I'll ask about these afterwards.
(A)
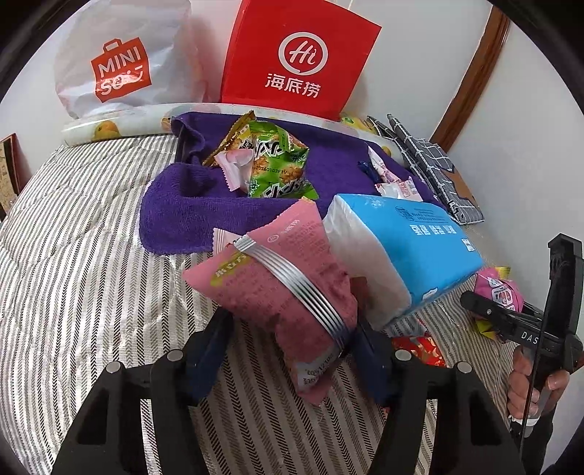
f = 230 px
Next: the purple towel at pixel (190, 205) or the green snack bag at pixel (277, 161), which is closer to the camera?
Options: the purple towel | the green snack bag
the purple towel
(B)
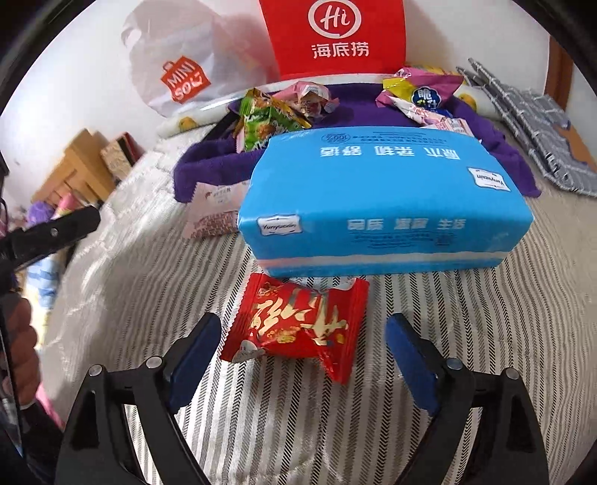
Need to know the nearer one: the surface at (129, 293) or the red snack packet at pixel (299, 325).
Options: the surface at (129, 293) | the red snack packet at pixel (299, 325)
the red snack packet at pixel (299, 325)
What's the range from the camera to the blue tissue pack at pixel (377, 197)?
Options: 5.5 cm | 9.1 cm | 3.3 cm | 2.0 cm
9.1 cm
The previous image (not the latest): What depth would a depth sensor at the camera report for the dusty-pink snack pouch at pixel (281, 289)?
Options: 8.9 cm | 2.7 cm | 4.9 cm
8.9 cm
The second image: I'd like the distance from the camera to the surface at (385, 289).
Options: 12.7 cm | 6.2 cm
12.7 cm
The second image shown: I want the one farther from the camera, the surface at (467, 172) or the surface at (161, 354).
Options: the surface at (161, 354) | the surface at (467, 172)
the surface at (161, 354)
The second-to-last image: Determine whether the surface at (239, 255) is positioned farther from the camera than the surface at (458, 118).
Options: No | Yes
No
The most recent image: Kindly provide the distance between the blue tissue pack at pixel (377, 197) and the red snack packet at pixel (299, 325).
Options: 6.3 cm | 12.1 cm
6.3 cm
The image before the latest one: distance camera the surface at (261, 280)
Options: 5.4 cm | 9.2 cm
9.2 cm
